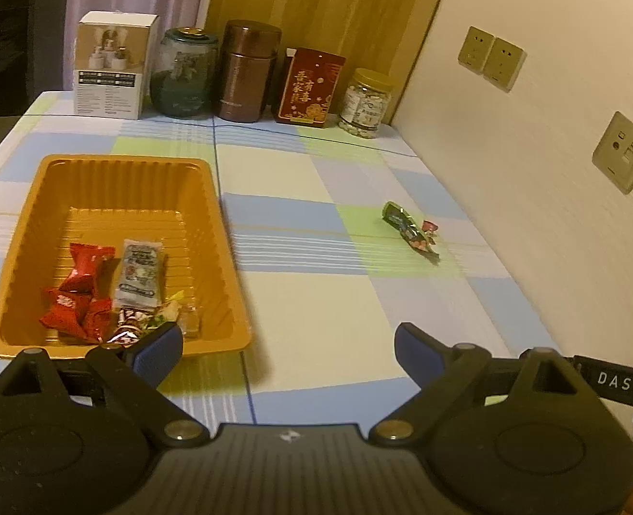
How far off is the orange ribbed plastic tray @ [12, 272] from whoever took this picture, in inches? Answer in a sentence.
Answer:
The orange ribbed plastic tray @ [12, 272] is at a depth of 8.6 inches.
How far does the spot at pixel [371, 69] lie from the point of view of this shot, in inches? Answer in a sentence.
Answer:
The z-distance from the camera to the spot at pixel [371, 69] is 29.9 inches.
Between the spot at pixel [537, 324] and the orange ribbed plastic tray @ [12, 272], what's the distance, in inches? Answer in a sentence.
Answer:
The distance separating the spot at pixel [537, 324] and the orange ribbed plastic tray @ [12, 272] is roughly 26.3 inches.
